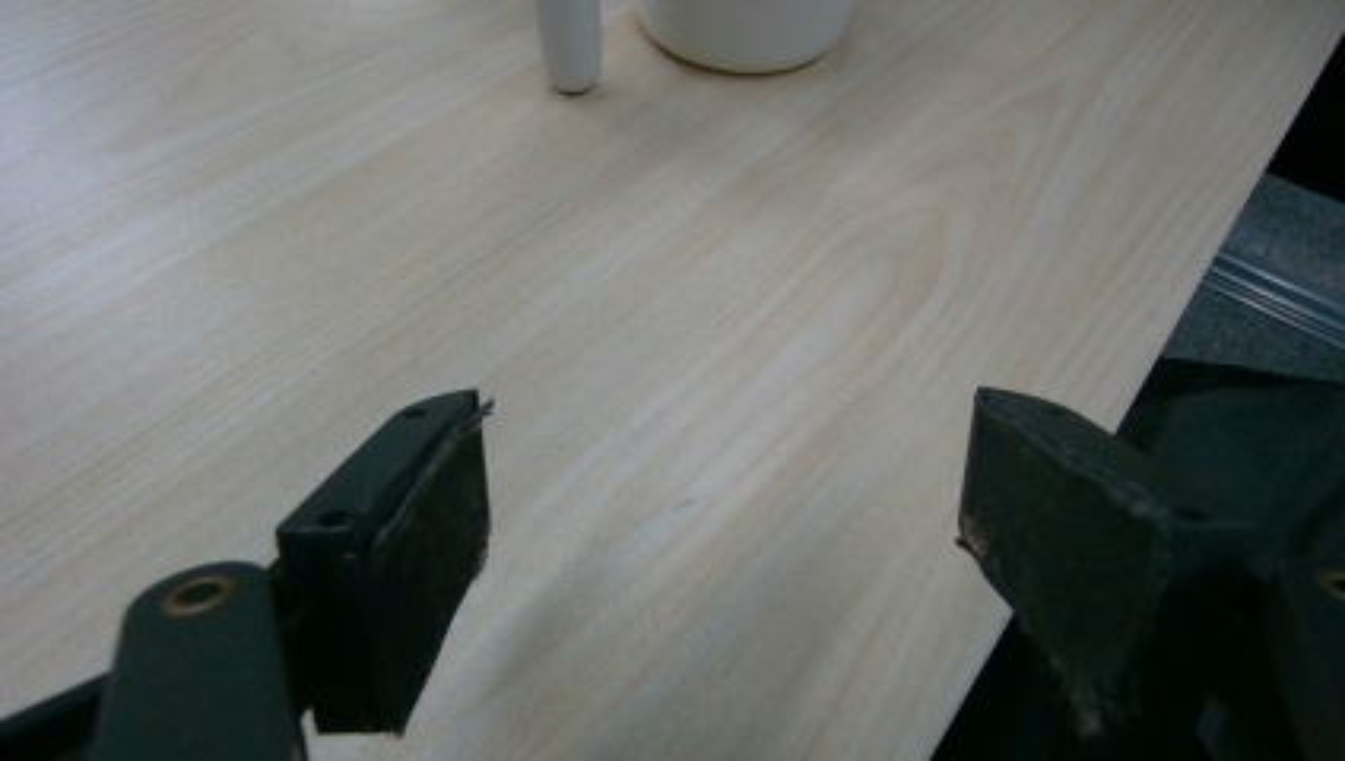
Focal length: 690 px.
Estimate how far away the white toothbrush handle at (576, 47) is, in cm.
19.4
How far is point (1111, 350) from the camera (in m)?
0.162
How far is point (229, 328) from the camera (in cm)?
15.5
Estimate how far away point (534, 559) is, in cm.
12.8
